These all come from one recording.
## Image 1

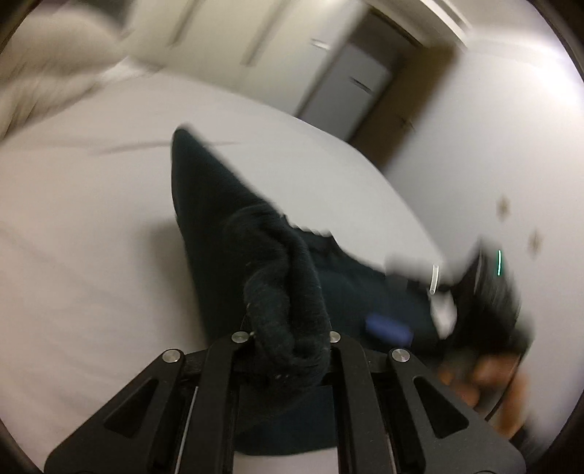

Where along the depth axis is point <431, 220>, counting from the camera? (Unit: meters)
The distance between the camera and point <431, 220> comes out to 1.59 meters.
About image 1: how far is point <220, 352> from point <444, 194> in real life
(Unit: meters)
From point <444, 194> to point <220, 352> it is 1.96 meters.
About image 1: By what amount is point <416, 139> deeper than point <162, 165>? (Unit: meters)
Behind point <162, 165>, at a greater camera distance, sits point <416, 139>, by 1.50 meters.
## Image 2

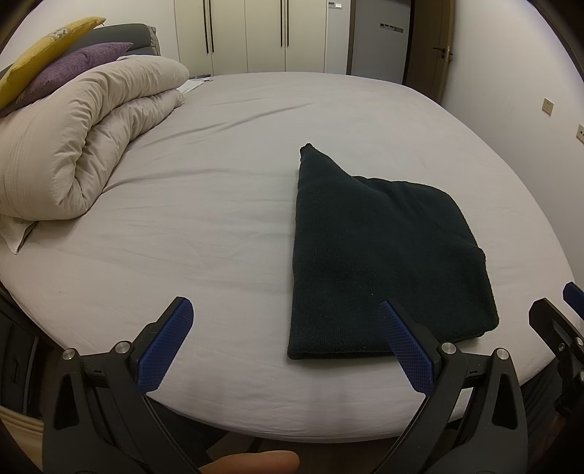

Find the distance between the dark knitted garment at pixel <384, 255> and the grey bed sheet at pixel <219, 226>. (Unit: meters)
Taking depth into account, the dark knitted garment at pixel <384, 255> and the grey bed sheet at pixel <219, 226> are 0.22 meters apart.
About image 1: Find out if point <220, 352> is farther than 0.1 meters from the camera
no
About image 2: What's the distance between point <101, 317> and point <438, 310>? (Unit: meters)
The distance from point <101, 317> to point <438, 310> is 0.42 meters.
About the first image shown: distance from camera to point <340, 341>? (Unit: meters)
Seen from the camera, point <340, 341> lies at a depth of 0.08 meters.
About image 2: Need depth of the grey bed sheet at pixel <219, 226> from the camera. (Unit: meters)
Relative to the camera, the grey bed sheet at pixel <219, 226> sits at a depth of 0.31 meters.
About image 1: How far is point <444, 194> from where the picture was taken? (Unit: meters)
Point <444, 194> is at a depth of 1.49 meters.
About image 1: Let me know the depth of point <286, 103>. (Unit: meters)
Seen from the camera, point <286, 103> lies at a depth of 1.92 meters.
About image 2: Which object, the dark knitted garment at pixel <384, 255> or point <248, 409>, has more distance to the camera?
In terms of distance to the camera, between the dark knitted garment at pixel <384, 255> and point <248, 409> the larger belongs to the dark knitted garment at pixel <384, 255>.
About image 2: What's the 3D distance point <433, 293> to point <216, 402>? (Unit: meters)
The vector from point <433, 293> to point <216, 402> has a length of 0.26 meters.
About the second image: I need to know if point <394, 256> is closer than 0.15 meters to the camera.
no
